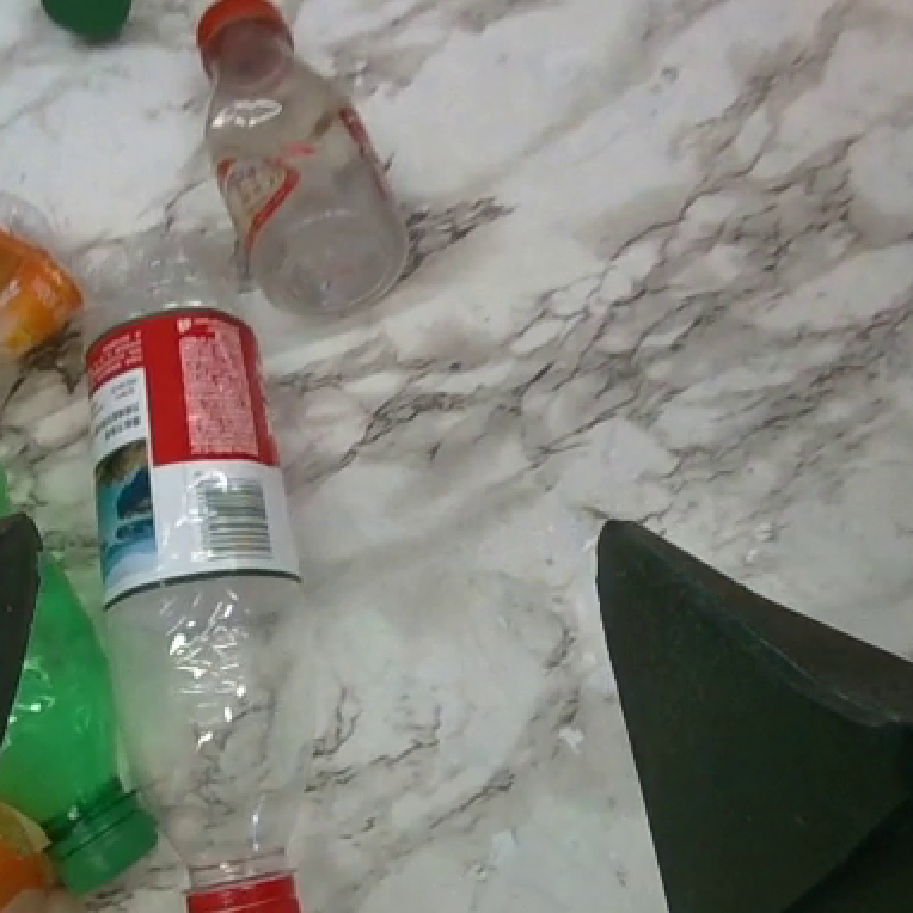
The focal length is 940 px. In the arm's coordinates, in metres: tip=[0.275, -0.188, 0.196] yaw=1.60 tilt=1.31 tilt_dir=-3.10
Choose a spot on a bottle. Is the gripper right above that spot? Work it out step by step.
Bottle: pixel (311, 206)
Going straight down, the gripper lands at: (358, 708)
Offset right in the image ≈ -0.014 m
Offset up in the image ≈ 0.158 m
Image right, in the arm's axes = (cos(yaw), sin(yaw)) = (cos(1.60), sin(1.60)) = (-0.029, 1.000)
Image up, in the arm's axes = (-sin(yaw), cos(yaw)) = (-1.000, -0.029)
Move = offset right × image right + offset up × image up = -0.014 × (-0.029, 1.000) + 0.158 × (-1.000, -0.029) = (-0.158, -0.019) m
Target = tip + move = (0.275, -0.188) + (-0.158, -0.019) = (0.117, -0.207) m
Distance to move = √((-0.158)² + (-0.019)²) = 0.159 m
Lined up (within 0.02 m)? 0.159 ≥ 0.02, so no
